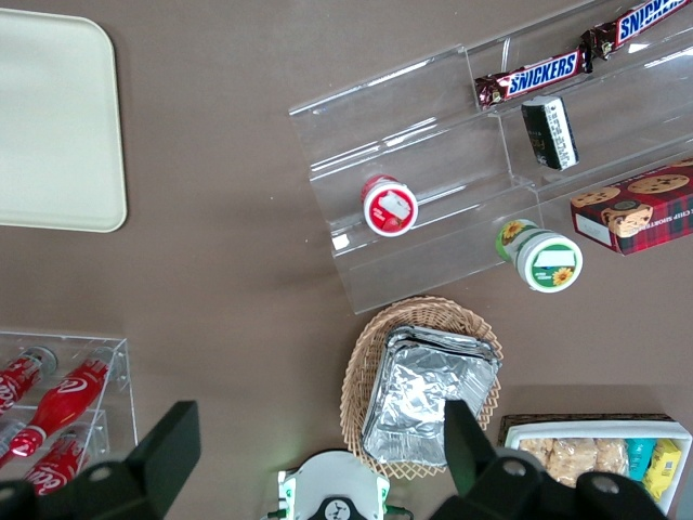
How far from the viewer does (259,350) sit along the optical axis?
0.640 metres

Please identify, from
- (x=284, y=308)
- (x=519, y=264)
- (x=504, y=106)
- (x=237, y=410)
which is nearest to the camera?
(x=519, y=264)

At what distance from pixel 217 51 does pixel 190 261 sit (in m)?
0.271

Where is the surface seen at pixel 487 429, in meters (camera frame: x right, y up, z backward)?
(0.224, -0.288, -0.720)

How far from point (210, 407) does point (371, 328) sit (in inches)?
11.54

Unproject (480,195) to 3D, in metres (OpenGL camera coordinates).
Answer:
(0.171, 0.083, -0.579)

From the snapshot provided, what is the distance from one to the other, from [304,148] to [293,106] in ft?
0.172

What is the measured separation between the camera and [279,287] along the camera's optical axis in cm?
61.2

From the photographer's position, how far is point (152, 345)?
2.074 feet

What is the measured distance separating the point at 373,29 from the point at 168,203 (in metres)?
0.338

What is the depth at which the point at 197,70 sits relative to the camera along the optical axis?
1.700 ft

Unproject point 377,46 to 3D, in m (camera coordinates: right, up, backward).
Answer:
(0.029, 0.254, -0.519)

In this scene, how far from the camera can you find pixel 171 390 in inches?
26.07

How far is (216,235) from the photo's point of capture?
1.917 feet

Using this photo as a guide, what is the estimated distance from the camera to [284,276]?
60.8cm

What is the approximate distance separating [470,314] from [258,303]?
0.303 m

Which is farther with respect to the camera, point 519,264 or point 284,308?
point 284,308

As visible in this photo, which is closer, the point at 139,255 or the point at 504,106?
the point at 504,106

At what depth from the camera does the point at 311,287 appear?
616 millimetres

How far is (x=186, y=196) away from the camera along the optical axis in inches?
22.29

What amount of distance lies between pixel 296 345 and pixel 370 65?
15.66 inches

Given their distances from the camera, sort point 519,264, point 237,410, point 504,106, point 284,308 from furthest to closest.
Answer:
point 237,410 > point 284,308 > point 504,106 > point 519,264

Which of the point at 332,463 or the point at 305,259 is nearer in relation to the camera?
the point at 305,259
